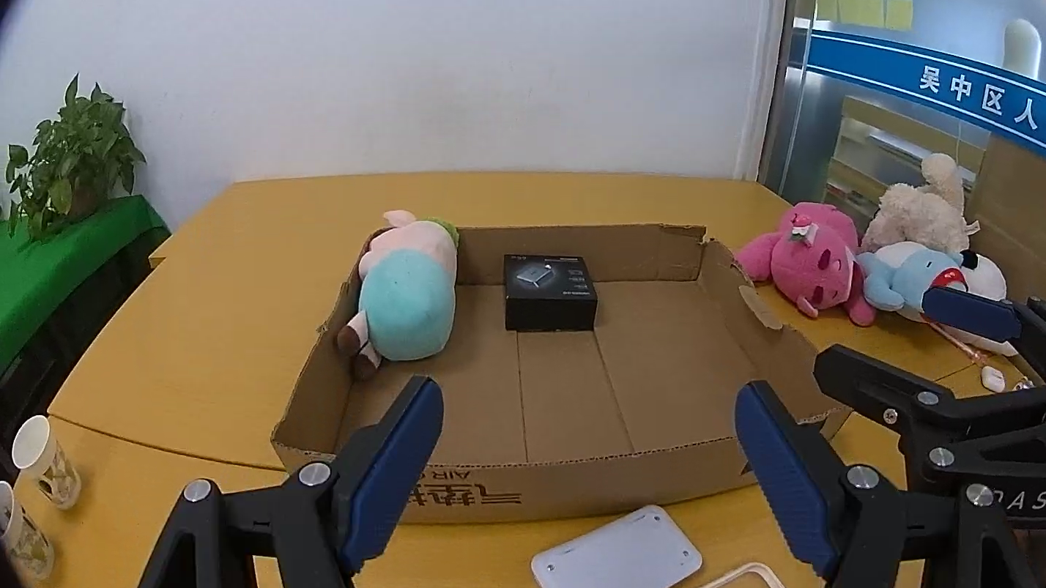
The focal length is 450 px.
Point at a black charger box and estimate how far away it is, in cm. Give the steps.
Position in the image: (549, 291)
Edges: (505, 293), (595, 293)
Apparent size = 595 - 505 = 90 px
Real size ≈ 9.8 cm
Distance = focal length × real size / apparent size = 450 × 9.8 / 90 = 49.0 cm
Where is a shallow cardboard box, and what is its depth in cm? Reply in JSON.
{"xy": [510, 491], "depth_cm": 25.7}
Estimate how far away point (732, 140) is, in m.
1.089
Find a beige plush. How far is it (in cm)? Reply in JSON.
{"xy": [925, 208], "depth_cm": 54.4}
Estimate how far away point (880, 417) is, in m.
0.104
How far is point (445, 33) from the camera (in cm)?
82.2
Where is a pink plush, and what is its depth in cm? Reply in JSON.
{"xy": [804, 263], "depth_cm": 54.8}
